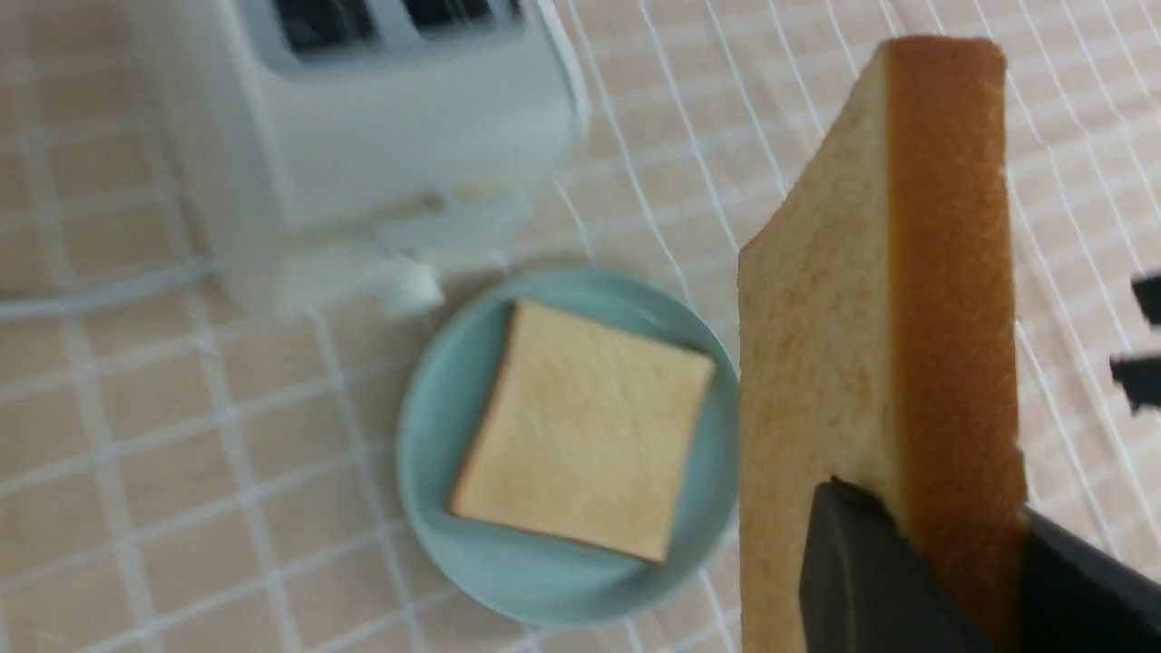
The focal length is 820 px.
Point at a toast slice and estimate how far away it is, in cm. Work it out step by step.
Position in the image: (574, 468)
Edges: (556, 536), (610, 327)
Size in pixels = √((610 − 556)² + (536 − 327)²) = 216 px
Real size ≈ 11.0 cm
Depth = focal length × real size / size in pixels = 820 × 11.0 / 216 = 41.8 cm
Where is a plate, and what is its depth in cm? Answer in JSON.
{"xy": [558, 583], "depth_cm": 39.5}
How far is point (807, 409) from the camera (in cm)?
13.4
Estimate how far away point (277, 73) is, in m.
0.247
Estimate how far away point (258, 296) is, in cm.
36.0
